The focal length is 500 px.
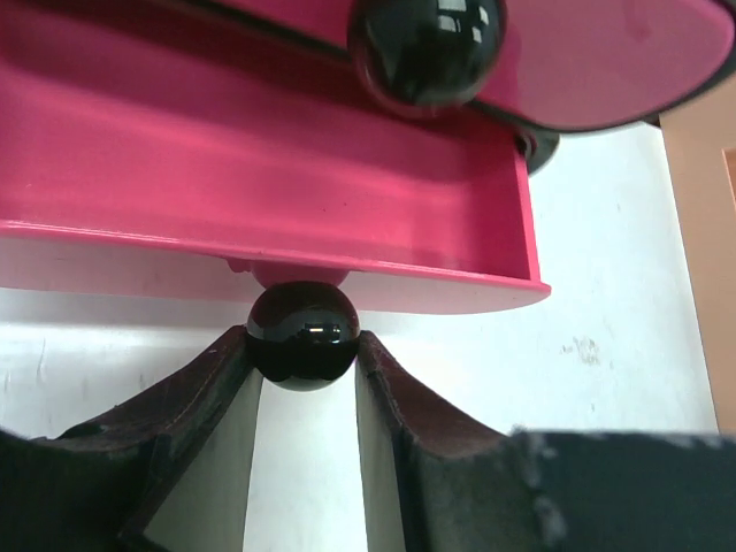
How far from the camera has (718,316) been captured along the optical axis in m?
0.43

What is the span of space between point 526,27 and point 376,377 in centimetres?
9.2

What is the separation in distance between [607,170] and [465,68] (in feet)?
1.22

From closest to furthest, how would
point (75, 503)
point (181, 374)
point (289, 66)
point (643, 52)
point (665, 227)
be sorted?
point (75, 503) < point (181, 374) < point (643, 52) < point (289, 66) < point (665, 227)

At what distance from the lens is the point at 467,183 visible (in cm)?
20.4

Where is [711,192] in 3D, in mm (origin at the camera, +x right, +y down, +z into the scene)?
(290, -71, 449)

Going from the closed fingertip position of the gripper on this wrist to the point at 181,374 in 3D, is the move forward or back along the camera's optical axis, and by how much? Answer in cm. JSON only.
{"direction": "back", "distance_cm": 4.8}

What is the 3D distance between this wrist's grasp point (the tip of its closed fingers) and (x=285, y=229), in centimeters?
4.2

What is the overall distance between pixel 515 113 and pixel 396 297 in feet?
0.23

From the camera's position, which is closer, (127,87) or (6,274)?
(6,274)

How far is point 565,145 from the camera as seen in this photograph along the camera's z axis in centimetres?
39.5

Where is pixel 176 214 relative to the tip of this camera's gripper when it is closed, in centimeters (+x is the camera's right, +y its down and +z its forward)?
(-4.1, -3.8, 0.3)

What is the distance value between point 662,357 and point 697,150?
191 millimetres

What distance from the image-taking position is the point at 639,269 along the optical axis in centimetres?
41.4

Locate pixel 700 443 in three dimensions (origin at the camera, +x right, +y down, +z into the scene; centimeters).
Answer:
(2.2, 1.1, 3.5)

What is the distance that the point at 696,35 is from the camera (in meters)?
0.13

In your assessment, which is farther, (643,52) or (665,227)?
(665,227)

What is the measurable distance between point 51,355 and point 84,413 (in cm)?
2.5

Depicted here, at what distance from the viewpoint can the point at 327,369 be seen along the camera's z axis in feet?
0.44

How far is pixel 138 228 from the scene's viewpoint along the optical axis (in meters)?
0.14

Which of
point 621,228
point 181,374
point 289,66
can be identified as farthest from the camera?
point 621,228

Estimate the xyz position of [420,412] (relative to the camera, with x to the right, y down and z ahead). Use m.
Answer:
(0.009, 0.023, 0.085)

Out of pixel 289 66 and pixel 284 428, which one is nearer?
pixel 289 66

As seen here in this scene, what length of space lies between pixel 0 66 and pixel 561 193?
0.35 metres

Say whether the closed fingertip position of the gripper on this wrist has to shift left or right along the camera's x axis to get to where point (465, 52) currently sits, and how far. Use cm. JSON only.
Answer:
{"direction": "right", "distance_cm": 3.7}

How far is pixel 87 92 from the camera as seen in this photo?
5.50 inches

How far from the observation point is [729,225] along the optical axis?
43.5 centimetres
